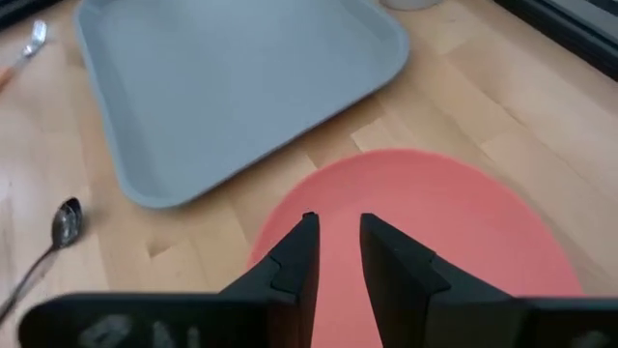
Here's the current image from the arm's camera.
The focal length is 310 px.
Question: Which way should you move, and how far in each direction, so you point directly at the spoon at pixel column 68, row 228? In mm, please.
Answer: Left: 263 mm / down: 111 mm

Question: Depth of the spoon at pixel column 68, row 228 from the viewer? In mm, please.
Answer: Approximately 325 mm

